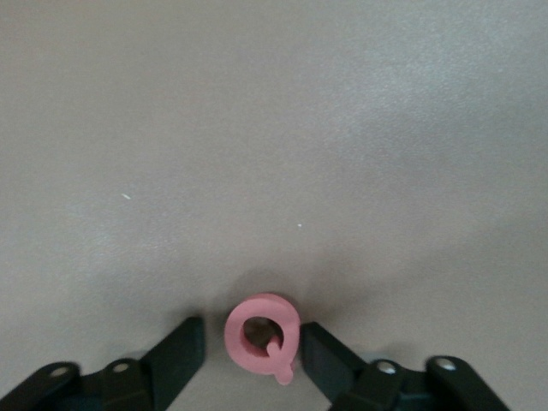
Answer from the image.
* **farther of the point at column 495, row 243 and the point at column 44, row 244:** the point at column 44, row 244
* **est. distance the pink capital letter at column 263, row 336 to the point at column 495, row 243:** 0.107 m
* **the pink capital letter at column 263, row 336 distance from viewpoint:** 0.148 m
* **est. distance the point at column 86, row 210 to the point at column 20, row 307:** 0.060 m
